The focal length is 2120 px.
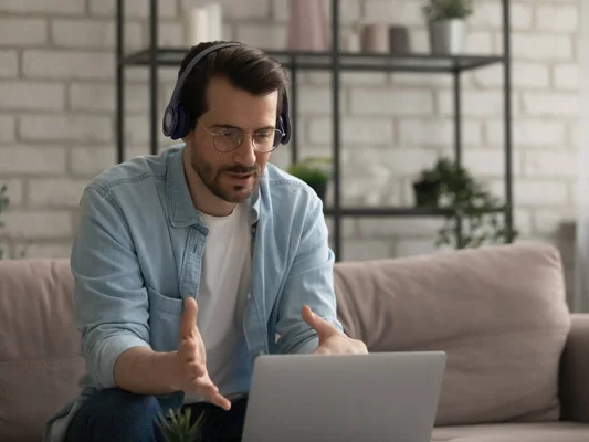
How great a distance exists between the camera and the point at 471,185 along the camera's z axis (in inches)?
254

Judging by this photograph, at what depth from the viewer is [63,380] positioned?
4469 millimetres

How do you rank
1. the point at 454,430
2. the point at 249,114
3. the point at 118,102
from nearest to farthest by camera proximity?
the point at 249,114 < the point at 454,430 < the point at 118,102

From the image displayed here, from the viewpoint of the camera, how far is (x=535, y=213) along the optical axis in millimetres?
7162

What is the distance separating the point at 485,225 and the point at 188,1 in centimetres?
126

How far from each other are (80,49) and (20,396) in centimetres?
216

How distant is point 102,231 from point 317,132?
3.16 metres

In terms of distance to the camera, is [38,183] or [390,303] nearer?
[390,303]

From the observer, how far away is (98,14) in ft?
21.1

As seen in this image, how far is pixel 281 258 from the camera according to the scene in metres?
3.97

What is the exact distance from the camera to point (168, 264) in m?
3.81

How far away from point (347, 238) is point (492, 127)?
656mm

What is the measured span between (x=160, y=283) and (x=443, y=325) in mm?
1216

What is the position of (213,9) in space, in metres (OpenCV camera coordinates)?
(-0.23, -0.61, 6.14)

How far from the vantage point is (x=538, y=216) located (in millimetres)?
7169

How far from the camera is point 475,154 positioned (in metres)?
7.07

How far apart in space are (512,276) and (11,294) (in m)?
1.21

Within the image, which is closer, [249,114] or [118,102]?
[249,114]

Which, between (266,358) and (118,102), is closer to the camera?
(266,358)

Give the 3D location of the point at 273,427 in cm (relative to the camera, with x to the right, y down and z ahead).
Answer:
(-3, 30, 310)

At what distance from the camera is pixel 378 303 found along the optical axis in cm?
487

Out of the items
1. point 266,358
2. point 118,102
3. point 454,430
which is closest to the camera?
point 266,358

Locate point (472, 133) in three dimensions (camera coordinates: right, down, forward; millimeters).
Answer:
(593, -293, 7064)
